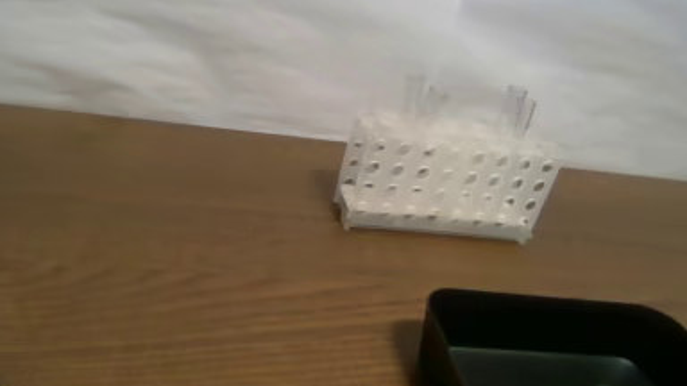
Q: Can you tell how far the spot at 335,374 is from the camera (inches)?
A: 13.7 in.
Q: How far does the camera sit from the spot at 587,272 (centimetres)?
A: It's about 53.9 cm away.
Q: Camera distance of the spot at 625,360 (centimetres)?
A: Maybe 43.3 cm.
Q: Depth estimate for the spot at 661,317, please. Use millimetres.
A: The camera is 420 mm from the spot at 661,317.
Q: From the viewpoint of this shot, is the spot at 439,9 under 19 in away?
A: no
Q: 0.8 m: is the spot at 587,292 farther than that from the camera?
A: no
